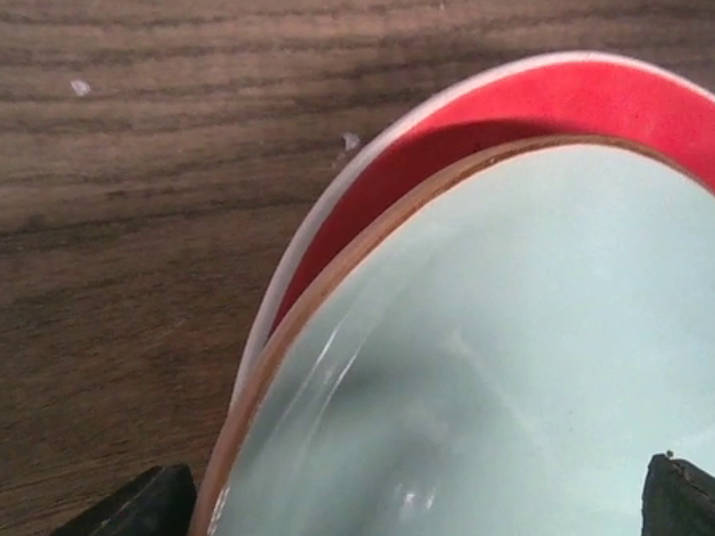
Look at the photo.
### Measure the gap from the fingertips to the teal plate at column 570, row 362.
~2.3 in

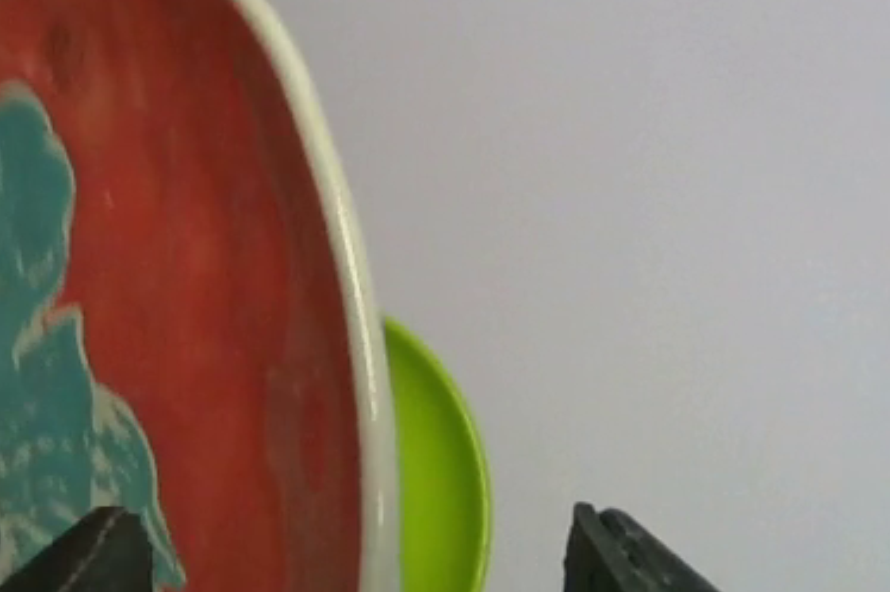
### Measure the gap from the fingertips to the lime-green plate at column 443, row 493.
~8.1 in

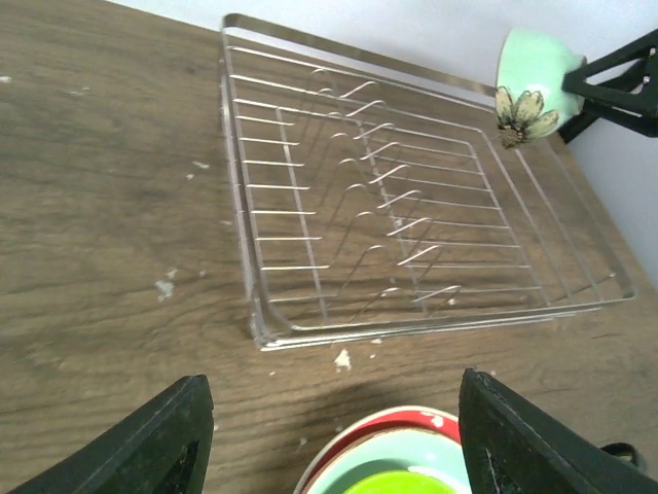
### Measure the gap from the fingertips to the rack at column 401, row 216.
~16.3 in

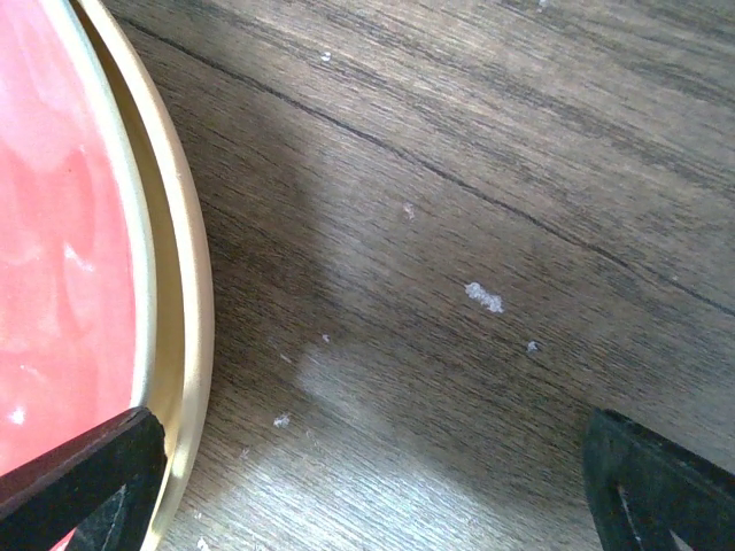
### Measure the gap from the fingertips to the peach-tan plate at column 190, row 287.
~1.9 in

